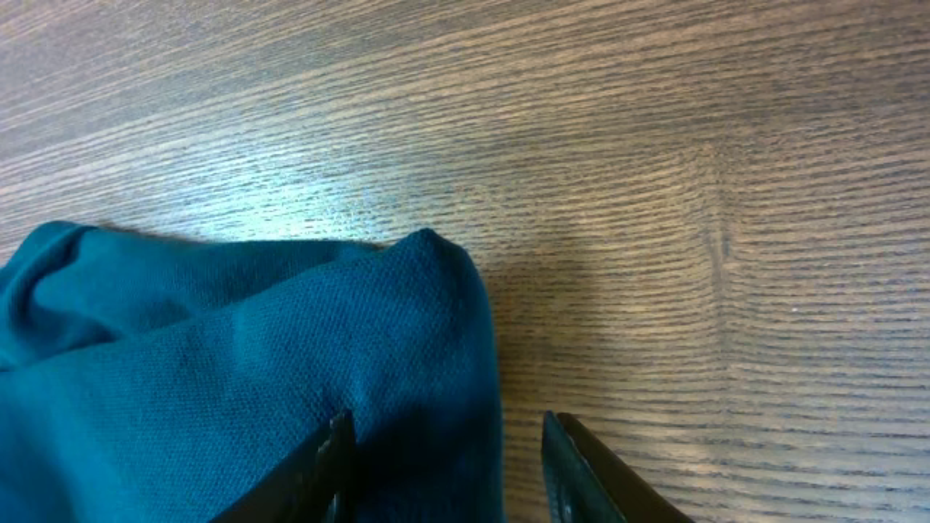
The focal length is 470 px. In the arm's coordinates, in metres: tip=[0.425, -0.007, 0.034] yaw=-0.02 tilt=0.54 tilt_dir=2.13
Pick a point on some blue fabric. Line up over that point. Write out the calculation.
Blue fabric: pixel (189, 349)
Going straight down, the gripper lands at: (466, 426)
Gap right in the picture ≈ -0.078 m
Gap up in the picture ≈ 0.011 m
Picture right, in the arm's axes = (cos(yaw), sin(yaw)) = (cos(-0.02), sin(-0.02)) = (1.000, -0.020)
Picture up, in the arm's axes = (-sin(yaw), cos(yaw)) = (0.020, 1.000)
Move = gap right × picture right + gap up × picture up = -0.078 × (1.000, -0.020) + 0.011 × (0.020, 1.000) = (-0.078, 0.013) m
Goal = tip + move = (0.425, -0.007) + (-0.078, 0.013) = (0.347, 0.006) m
Distance to move = √((-0.078)² + 0.013²) = 0.079 m
Lined up before the move (within 0.02 m)? 0.079 ≥ 0.02, so no
